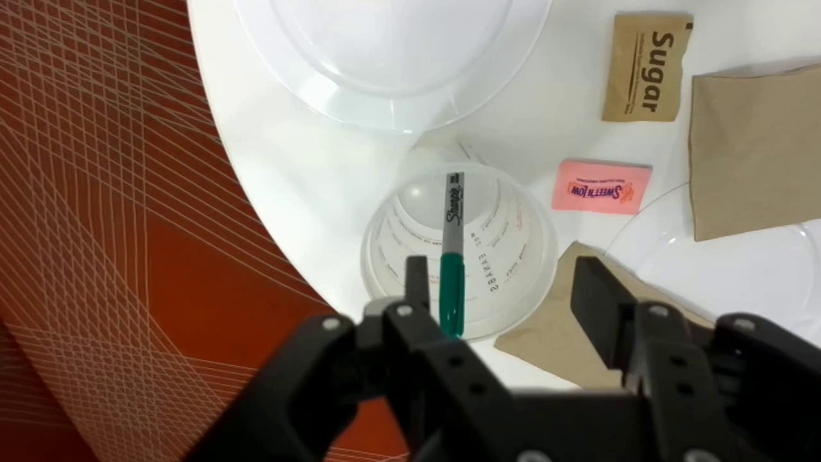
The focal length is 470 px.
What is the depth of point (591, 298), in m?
0.150
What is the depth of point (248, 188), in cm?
32.0
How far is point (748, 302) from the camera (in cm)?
35.6
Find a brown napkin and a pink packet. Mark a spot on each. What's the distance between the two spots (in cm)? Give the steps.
Brown napkin: at (757, 113), depth ≈ 29.7 cm
Pink packet: at (600, 188), depth ≈ 32.2 cm
Offset in the image plane ≈ 9.9 cm
Depth offset = 32.2 - 29.7 = 2.5 cm
Distance = √(offset in the image plane² + depth offset²) = √(9.9² + 2.5²) = 10.2 cm
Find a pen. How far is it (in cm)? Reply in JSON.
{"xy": [451, 265], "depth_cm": 24.6}
